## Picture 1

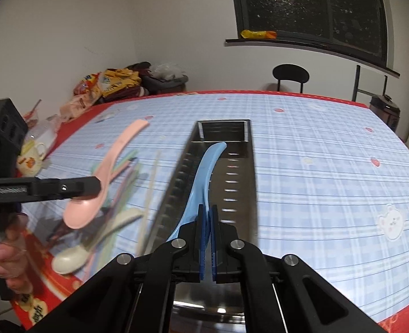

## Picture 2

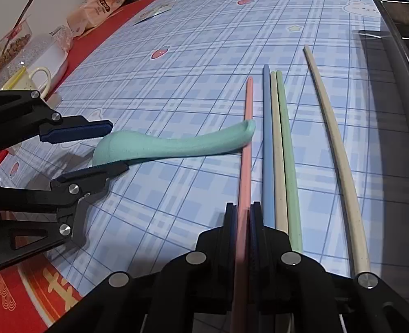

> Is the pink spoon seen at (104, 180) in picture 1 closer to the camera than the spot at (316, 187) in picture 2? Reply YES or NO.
NO
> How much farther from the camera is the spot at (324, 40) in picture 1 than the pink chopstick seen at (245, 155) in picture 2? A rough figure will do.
691 mm
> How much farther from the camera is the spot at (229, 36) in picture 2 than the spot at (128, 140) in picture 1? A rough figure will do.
93 mm
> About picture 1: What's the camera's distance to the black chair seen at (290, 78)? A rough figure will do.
about 908 mm
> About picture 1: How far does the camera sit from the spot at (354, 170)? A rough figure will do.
about 214 mm
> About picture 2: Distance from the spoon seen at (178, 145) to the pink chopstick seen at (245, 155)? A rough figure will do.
about 50 mm
